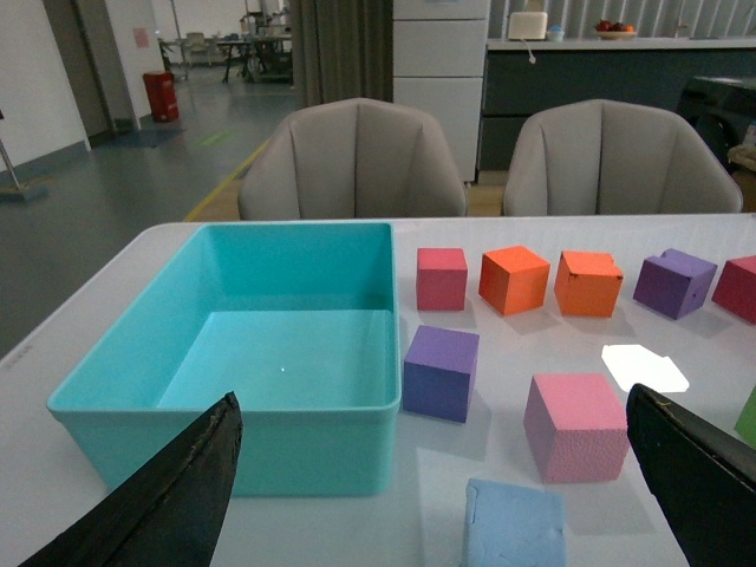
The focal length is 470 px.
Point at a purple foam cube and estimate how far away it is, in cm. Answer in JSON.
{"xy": [441, 370], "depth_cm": 39.6}
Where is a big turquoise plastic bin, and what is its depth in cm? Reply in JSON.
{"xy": [310, 454], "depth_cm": 32.7}
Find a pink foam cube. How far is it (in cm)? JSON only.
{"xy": [575, 425], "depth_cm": 34.0}
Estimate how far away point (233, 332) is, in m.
0.55
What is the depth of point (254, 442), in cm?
31.8
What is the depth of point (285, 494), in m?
0.36
